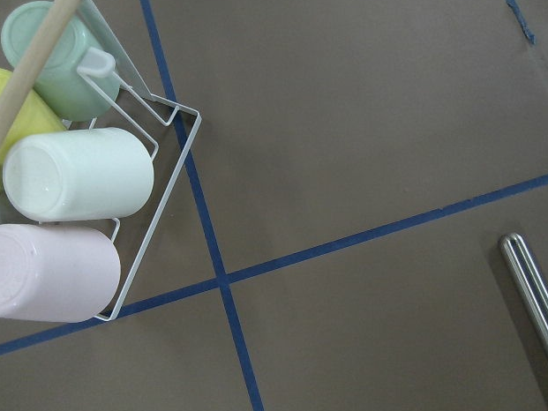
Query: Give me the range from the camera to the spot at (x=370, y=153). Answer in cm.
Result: 43.4
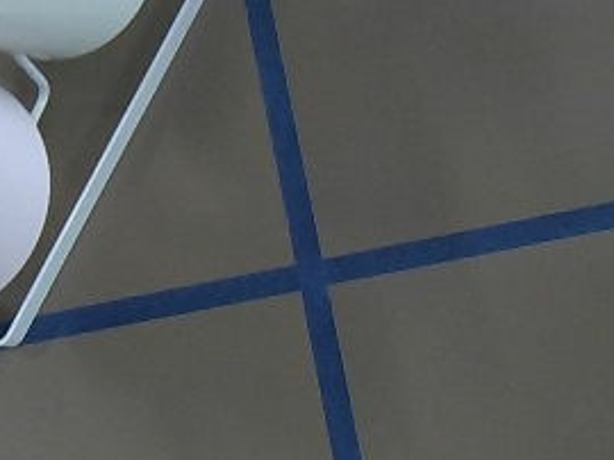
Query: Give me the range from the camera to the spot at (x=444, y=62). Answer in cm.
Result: 39.5
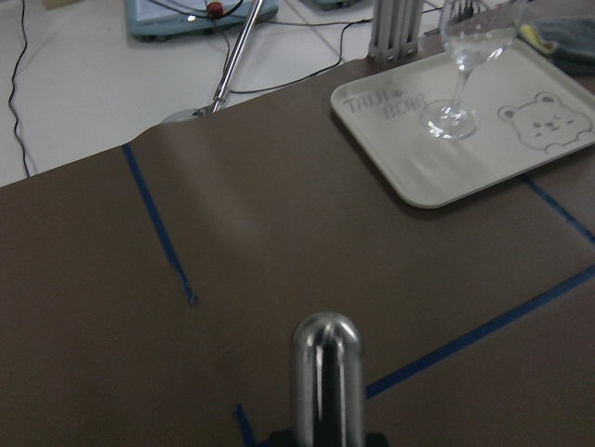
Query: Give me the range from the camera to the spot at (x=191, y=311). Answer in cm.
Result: 37.4
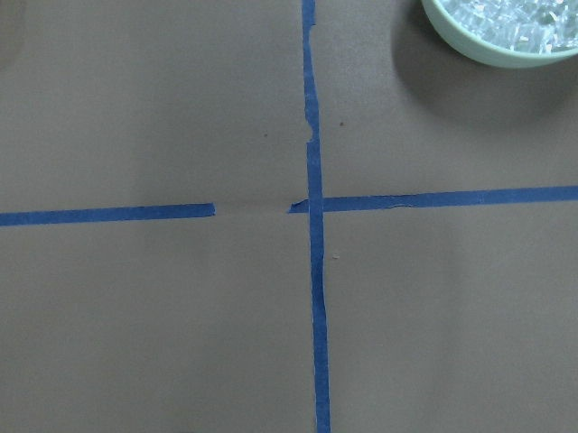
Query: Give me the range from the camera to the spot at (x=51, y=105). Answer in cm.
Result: 31.4
